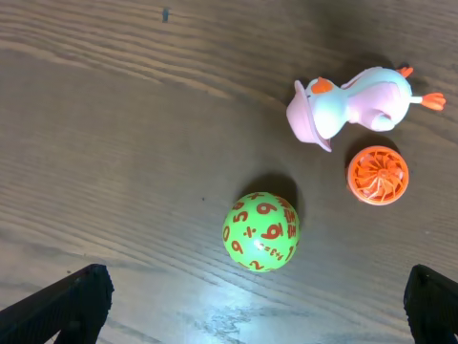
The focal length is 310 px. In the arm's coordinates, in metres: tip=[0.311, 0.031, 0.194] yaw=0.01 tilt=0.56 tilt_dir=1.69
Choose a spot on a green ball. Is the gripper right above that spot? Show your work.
Green ball: at (261, 230)
Going straight down, the gripper lands at: (262, 235)
Offset right in the picture ≈ -0.001 m
Offset up in the picture ≈ 0.003 m
Picture right, in the arm's axes = (cos(yaw), sin(yaw)) = (cos(0.01), sin(0.01)) = (1.000, 0.010)
Picture up, in the arm's axes = (-sin(yaw), cos(yaw)) = (-0.010, 1.000)
Move = offset right · picture right + offset up · picture up = -0.001 · (1.000, 0.010) + 0.003 · (-0.010, 1.000) = (-0.001, 0.003) m
Target = tip + move = (0.311, 0.031) + (-0.001, 0.003) = (0.310, 0.034) m
Distance to move = √((-0.001)² + 0.003²) = 0.003 m
Lined up (within 0.02 m)? 0.003 < 0.02, so yes
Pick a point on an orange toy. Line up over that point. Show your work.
Orange toy: at (378, 170)
Going straight down, the gripper lands at: (262, 235)
Offset right in the picture ≈ 0.100 m
Offset up in the picture ≈ 0.052 m
Picture right, in the arm's axes = (cos(yaw), sin(yaw)) = (cos(0.01), sin(0.01)) = (1.000, 0.010)
Picture up, in the arm's axes = (-sin(yaw), cos(yaw)) = (-0.010, 1.000)
Move = offset right · picture right + offset up · picture up = 0.100 · (1.000, 0.010) + 0.052 · (-0.010, 1.000) = (0.099, 0.053) m
Target = tip + move = (0.311, 0.031) + (0.099, 0.053) = (0.410, 0.084) m
Distance to move = √(0.099² + 0.053²) = 0.112 m
Already lined up (within 0.02 m)? 0.112 ≥ 0.02, so no
